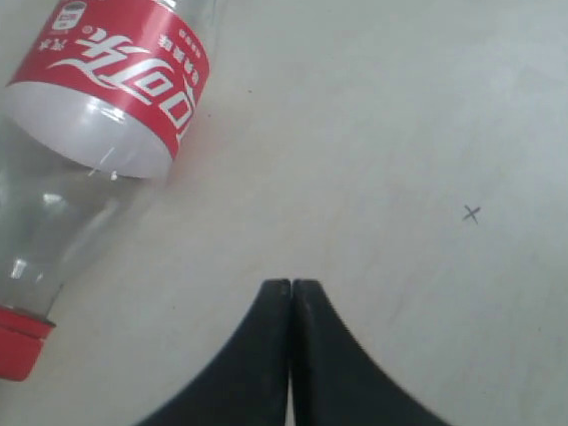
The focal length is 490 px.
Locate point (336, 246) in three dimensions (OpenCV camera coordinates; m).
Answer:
(0.021, 0.013, 0.201)

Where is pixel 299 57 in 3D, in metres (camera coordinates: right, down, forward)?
(0.007, -0.075, 0.235)

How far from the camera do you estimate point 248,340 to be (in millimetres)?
88

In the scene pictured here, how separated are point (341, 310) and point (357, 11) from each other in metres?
0.153

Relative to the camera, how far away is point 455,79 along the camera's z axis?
0.237 meters

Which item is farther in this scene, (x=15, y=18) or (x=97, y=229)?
(x=15, y=18)

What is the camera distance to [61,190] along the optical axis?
0.158 metres

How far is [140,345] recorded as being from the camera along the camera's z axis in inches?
7.17

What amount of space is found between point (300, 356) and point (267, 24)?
0.621 feet

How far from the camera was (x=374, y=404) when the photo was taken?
0.070m

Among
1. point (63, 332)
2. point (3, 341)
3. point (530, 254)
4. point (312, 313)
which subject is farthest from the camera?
point (530, 254)

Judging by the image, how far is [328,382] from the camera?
76mm

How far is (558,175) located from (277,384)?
19.4 centimetres

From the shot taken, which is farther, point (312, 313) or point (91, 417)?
point (91, 417)

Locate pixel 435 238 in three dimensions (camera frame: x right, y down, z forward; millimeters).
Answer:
(63, 10, 205)

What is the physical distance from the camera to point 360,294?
0.194 m

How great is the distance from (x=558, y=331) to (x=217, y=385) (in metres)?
0.168

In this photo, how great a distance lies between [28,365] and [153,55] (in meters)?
0.103

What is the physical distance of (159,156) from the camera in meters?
0.172

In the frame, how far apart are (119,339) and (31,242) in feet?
0.166

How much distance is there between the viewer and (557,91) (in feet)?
0.785

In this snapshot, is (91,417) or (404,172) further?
(404,172)

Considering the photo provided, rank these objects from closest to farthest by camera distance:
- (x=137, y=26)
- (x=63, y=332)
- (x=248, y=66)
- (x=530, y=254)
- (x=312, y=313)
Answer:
(x=312, y=313) → (x=137, y=26) → (x=63, y=332) → (x=530, y=254) → (x=248, y=66)
